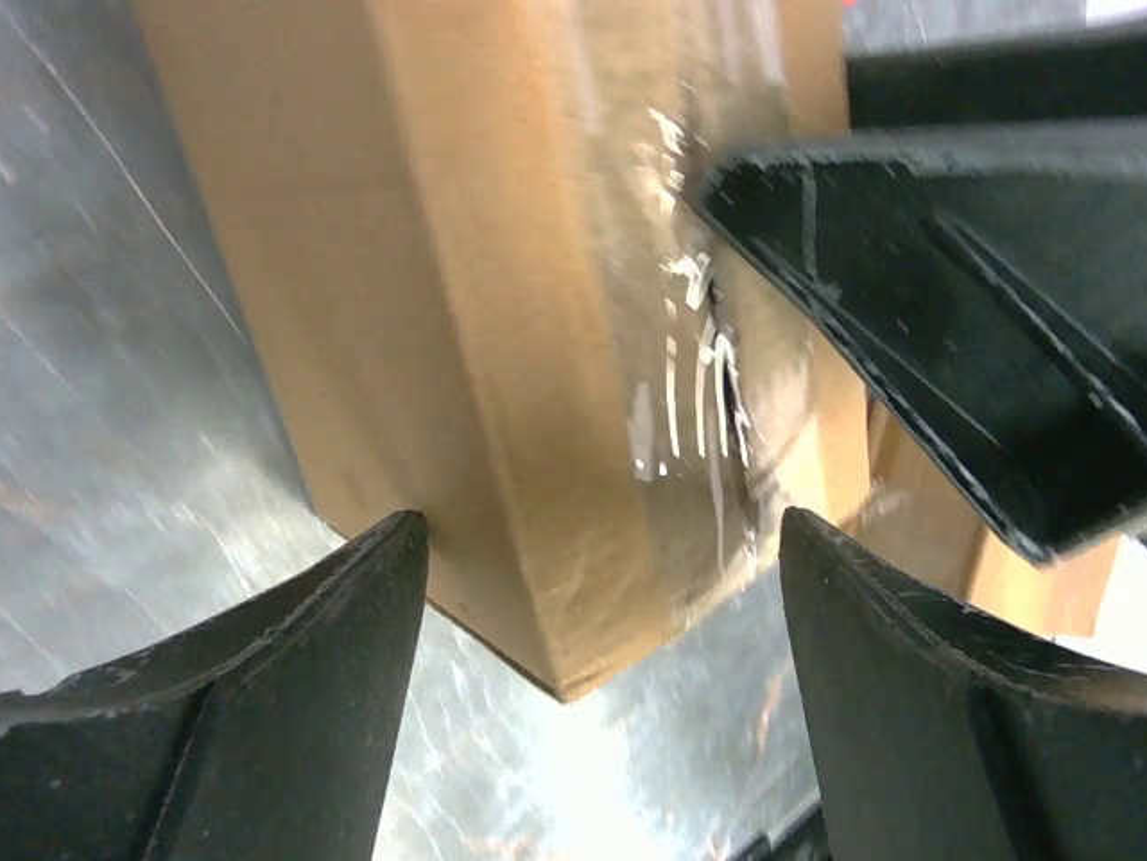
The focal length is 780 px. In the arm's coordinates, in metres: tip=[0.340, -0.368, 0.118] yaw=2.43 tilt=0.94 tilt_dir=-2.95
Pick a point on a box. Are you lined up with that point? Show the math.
Box: pixel (549, 377)
Where the gripper would land, going straight down: (601, 529)
Error right in the picture ≈ -0.022 m
Error up in the picture ≈ 0.032 m
Picture right, in the arm's axes = (cos(yaw), sin(yaw)) = (cos(2.43), sin(2.43)) = (-0.757, 0.653)
Picture up, in the arm's axes = (-sin(yaw), cos(yaw)) = (-0.653, -0.757)
Move = error right · picture right + error up · picture up = -0.022 · (-0.757, 0.653) + 0.032 · (-0.653, -0.757) = (-0.004, -0.039) m
Target = tip + move = (0.340, -0.368) + (-0.004, -0.039) = (0.336, -0.407) m
Length of the move = √((-0.004)² + (-0.039)²) = 0.039 m
Lined up (within 0.02 m)? 0.039 ≥ 0.02, so no
